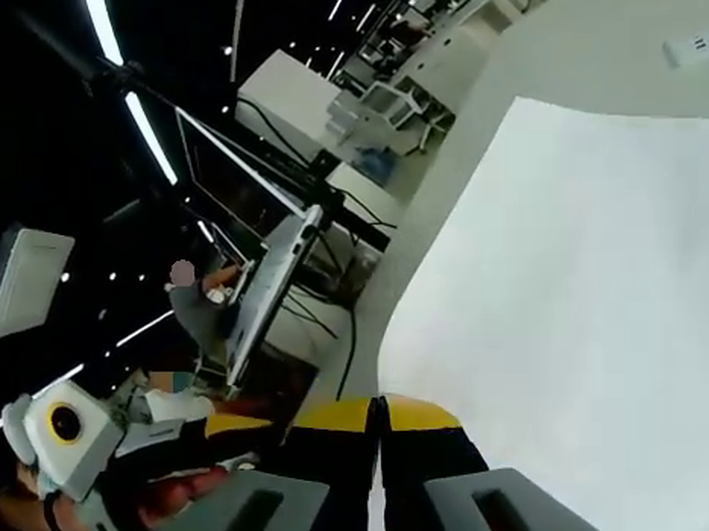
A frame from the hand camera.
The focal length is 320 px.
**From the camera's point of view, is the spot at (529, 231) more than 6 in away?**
yes

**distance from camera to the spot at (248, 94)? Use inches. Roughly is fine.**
~152 in

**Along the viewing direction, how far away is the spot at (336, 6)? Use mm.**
~3974 mm

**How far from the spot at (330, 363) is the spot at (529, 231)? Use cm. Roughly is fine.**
~32 cm

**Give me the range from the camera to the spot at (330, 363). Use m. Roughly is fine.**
~0.45 m

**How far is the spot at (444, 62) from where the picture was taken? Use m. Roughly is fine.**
~2.14 m

